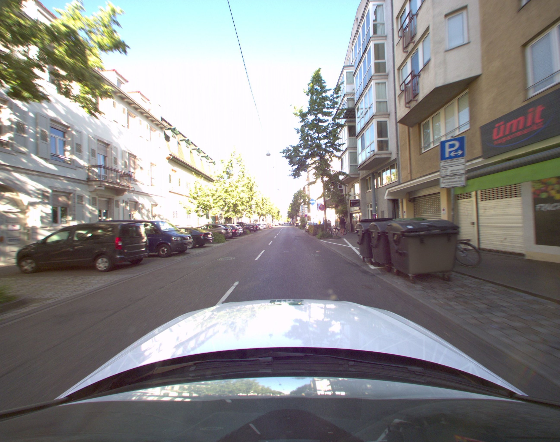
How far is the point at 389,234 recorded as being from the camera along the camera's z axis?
5.50m

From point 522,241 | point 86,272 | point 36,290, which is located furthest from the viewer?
point 86,272

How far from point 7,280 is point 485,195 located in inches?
641

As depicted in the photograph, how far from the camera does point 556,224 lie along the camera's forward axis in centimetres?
574

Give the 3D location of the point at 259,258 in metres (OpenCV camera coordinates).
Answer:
(-1.02, 1.59, 8.77)

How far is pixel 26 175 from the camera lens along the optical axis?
9983 millimetres

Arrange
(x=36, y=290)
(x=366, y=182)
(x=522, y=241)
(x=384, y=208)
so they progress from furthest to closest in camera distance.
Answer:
(x=366, y=182) → (x=384, y=208) → (x=522, y=241) → (x=36, y=290)

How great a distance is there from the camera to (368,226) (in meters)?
6.92

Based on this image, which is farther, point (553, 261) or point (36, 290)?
point (553, 261)

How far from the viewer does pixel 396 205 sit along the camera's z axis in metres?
16.4

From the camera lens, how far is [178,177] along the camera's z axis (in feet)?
78.8

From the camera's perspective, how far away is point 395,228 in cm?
519

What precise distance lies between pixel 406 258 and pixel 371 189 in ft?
52.7

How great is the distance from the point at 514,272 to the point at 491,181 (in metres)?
2.20

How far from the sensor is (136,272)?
731cm

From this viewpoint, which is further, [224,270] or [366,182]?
[366,182]

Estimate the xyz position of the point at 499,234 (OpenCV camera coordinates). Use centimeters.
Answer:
(794, 52, 771)

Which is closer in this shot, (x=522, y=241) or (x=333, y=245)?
(x=522, y=241)

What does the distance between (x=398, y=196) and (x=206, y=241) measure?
1277 centimetres

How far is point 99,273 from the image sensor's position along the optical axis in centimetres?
724

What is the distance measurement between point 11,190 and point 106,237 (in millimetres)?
6615

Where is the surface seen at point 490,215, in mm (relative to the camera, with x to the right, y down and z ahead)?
(7906, -154, 8025)

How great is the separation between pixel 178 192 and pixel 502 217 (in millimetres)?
26032
